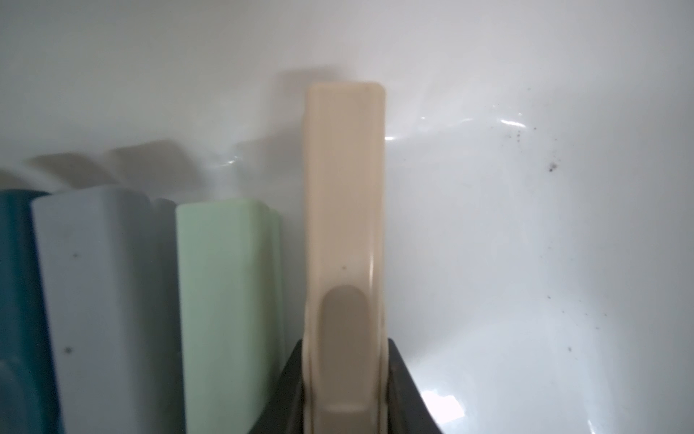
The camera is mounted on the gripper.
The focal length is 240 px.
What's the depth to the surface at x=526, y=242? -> 11.1 centimeters
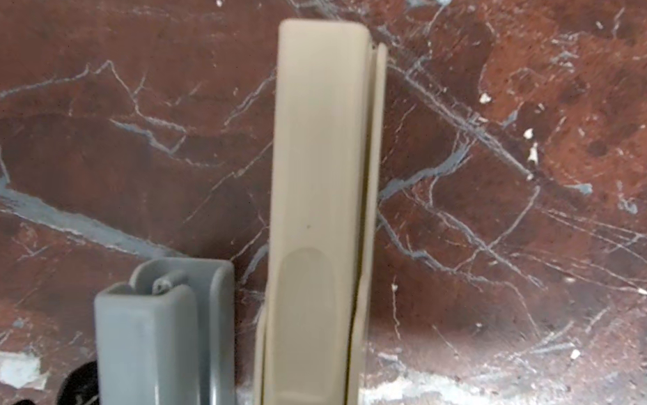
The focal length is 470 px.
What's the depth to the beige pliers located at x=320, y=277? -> 10.8 centimeters
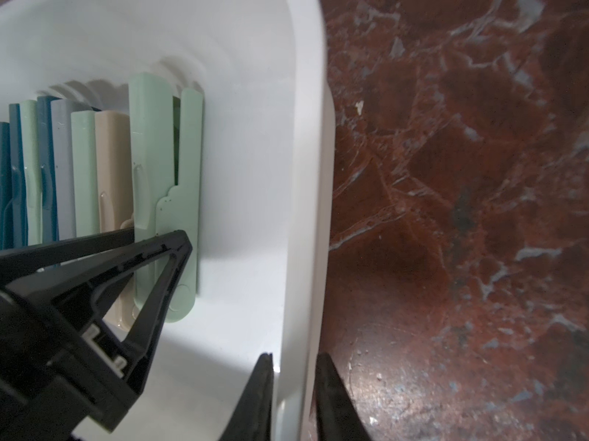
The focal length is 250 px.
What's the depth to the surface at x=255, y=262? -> 15.6 centimeters
